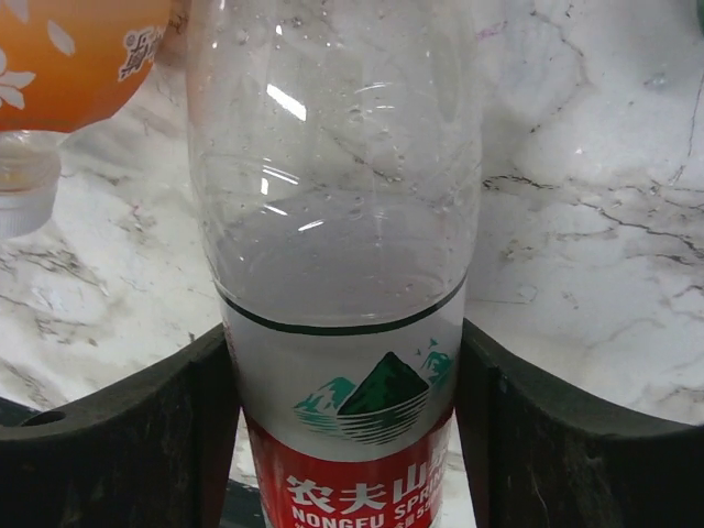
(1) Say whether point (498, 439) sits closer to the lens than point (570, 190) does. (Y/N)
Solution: Y
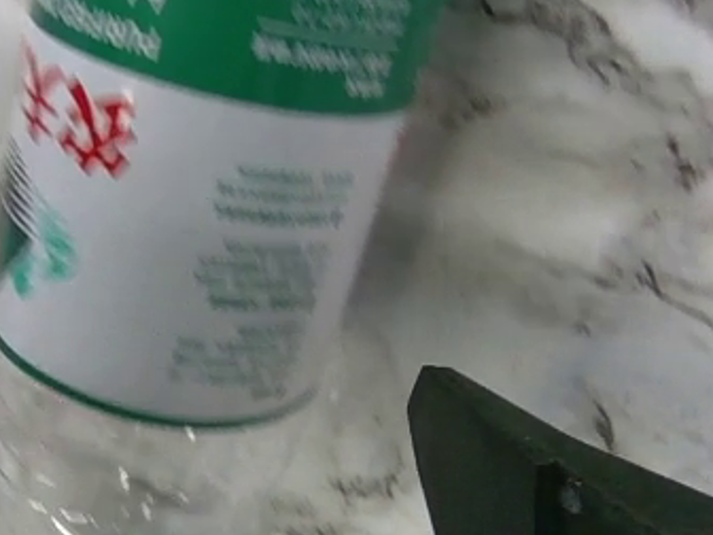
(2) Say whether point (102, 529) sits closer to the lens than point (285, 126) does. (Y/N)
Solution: N
